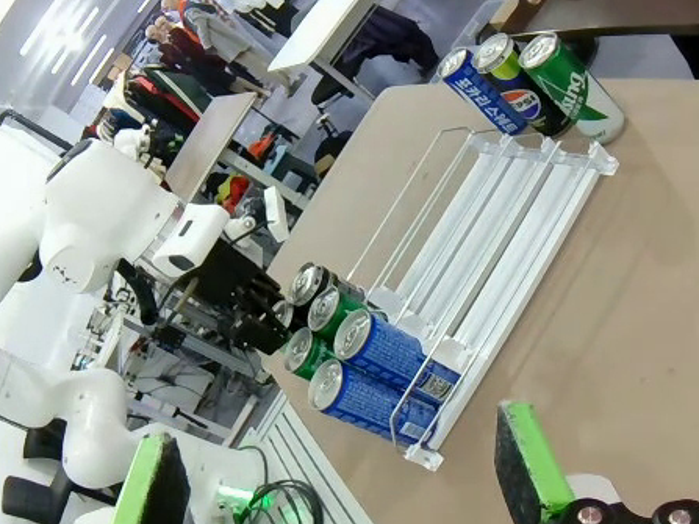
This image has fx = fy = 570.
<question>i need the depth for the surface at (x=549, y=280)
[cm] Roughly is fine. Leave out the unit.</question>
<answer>56</answer>
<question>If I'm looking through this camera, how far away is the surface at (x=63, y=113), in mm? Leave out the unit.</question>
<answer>4650</answer>
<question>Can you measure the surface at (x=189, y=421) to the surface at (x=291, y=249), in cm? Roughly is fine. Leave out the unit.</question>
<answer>220</answer>
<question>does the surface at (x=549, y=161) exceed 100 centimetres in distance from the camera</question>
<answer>no</answer>
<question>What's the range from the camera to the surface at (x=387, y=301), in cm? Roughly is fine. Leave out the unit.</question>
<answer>75</answer>
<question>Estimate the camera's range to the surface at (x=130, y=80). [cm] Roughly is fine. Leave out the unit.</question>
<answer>411</answer>
